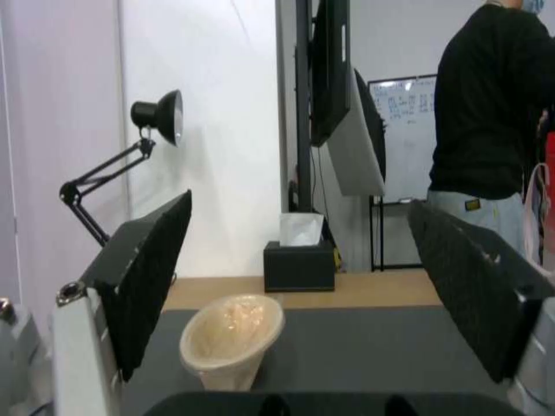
Input: farther from camera: the spot at (457, 92) or the beige bowl seen at (232, 341)?
[1] the spot at (457, 92)
[2] the beige bowl seen at (232, 341)
Output: 1
Input: What is the direct line distance between the beige bowl seen at (232, 341) and the spot at (134, 203)?
[1] 422 mm
[2] 661 mm
Output: 2
Input: Estimate the true distance between the spot at (457, 92) and the spot at (466, 288).
[1] 1292 mm
[2] 2562 mm
Output: 1
Input: how far is it the spot at (80, 231) to the spot at (411, 97)
[1] 6014 mm
[2] 577 mm
[3] 2752 mm
[4] 1260 mm
Output: 3
Input: How far away does the spot at (68, 222) sit from the point where this was shot?
[1] 979 mm
[2] 1588 mm
Output: 1
Input: When you look at this picture and think about how far things are from the camera, which would you say is nearer, the spot at (466, 288) or the spot at (134, 203)?
[1] the spot at (466, 288)
[2] the spot at (134, 203)
Output: 1
Input: More than 6200 mm between the camera and the spot at (411, 97)?
[1] No
[2] Yes
Output: 1
